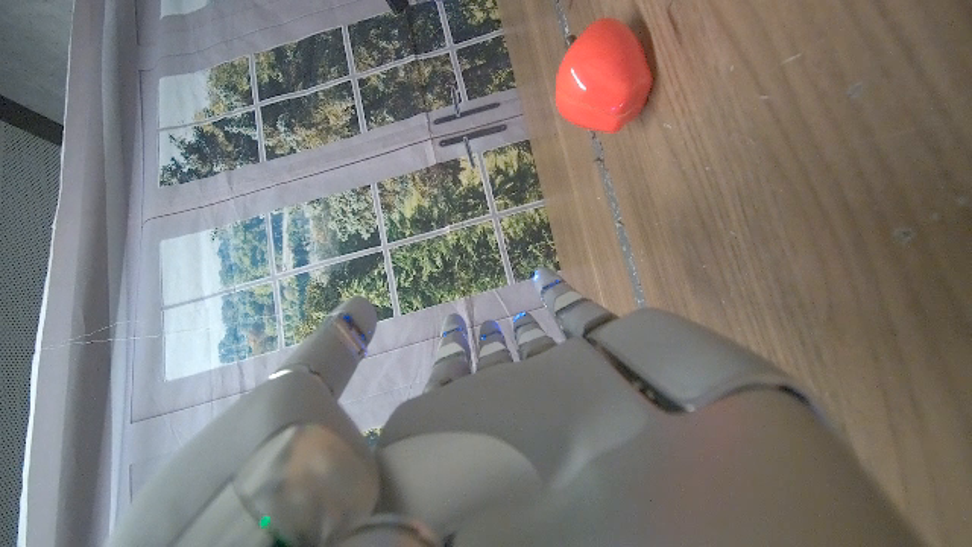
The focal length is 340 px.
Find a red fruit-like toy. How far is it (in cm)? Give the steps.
Position in the image: (603, 75)
Edge pixels: (563, 59), (649, 94)
Span in the image = √((649 - 563)² + (94 - 59)²) = 93 px
Physical span ≈ 5.7 cm
Depth = focal length × physical span / span in the image = 340 × 5.7 / 93 = 20.8 cm
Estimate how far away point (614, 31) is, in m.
0.207
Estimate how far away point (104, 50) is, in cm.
69.0
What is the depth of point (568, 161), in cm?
41.0
